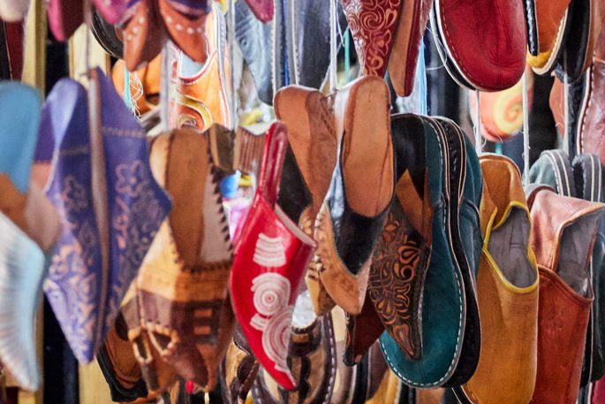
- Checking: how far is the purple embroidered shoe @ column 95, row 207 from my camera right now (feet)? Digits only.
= 6.0
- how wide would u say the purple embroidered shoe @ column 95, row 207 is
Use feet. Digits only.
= 0.3
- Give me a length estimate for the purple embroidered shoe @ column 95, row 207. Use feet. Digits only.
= 0.8
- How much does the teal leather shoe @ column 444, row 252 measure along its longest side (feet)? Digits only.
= 0.9
